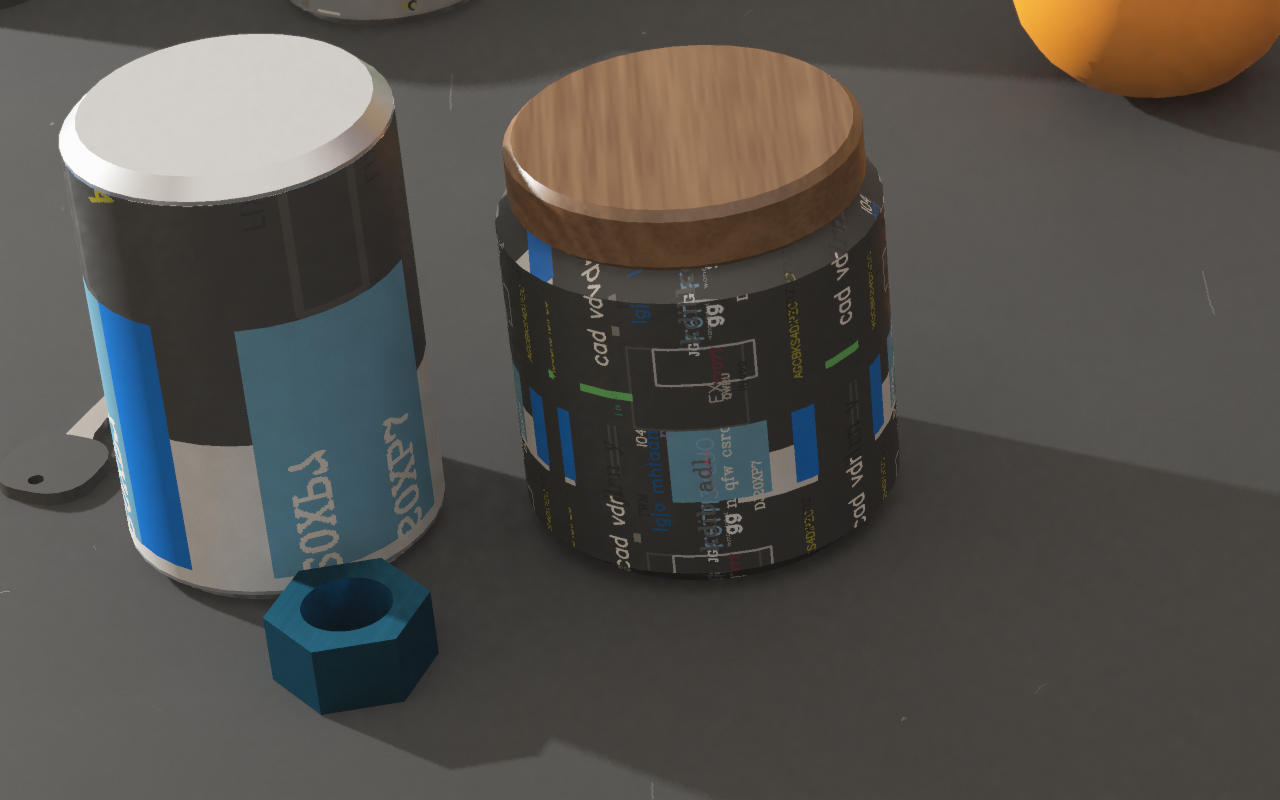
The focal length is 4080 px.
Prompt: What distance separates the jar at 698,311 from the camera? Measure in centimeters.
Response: 87.4 centimeters

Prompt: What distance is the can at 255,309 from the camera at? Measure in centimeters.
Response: 88.2 centimeters

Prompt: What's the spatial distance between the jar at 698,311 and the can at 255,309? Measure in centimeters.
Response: 9.6 centimeters

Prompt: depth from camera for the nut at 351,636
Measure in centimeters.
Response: 88.2 centimeters

